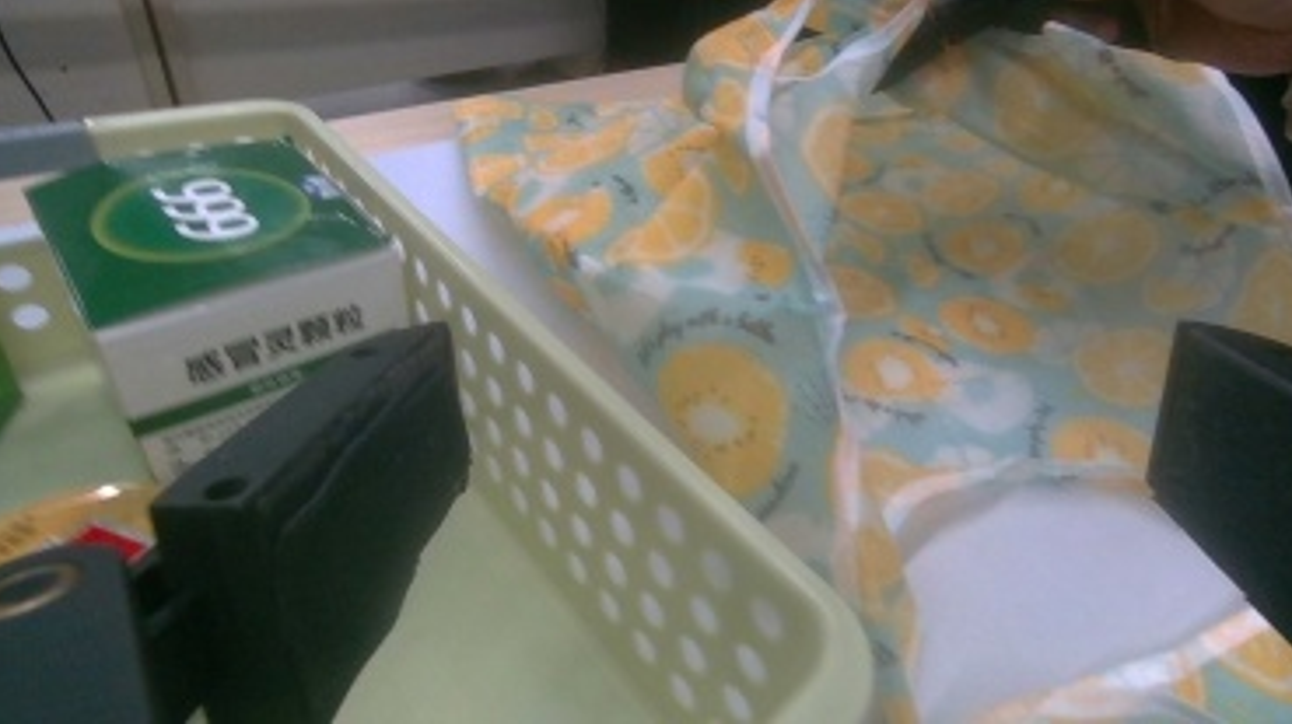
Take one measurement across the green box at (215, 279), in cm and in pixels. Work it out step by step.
True span ≈ 7.7 cm
Edges: (93, 335), (364, 212)
Span in pixels = √((364 − 93)² + (335 − 212)²) = 298 px
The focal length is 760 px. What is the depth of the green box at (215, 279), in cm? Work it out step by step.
Distance = focal length × true span ÷ span in pixels = 760 × 7.7 ÷ 298 = 19.6 cm
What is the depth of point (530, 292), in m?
0.350
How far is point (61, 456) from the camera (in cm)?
24.0
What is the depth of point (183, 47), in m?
1.282
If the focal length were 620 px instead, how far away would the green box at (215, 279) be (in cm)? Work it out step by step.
Distance = focal length × true span ÷ span in pixels = 620 × 7.7 ÷ 298 = 16.0 cm
